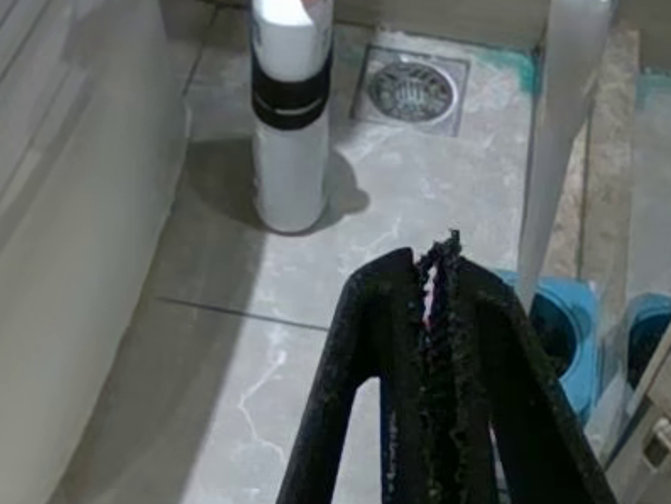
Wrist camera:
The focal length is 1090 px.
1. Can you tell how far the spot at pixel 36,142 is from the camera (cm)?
It's 49.7 centimetres away.
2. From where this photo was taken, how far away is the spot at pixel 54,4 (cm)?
The spot at pixel 54,4 sits about 48.3 centimetres away.
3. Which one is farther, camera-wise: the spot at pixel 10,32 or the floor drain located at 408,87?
The more distant is the floor drain located at 408,87.
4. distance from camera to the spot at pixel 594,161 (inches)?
That's 35.0 inches.
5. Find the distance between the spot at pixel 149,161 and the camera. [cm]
Maybe 86.5 centimetres.
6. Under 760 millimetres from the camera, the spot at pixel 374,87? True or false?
false
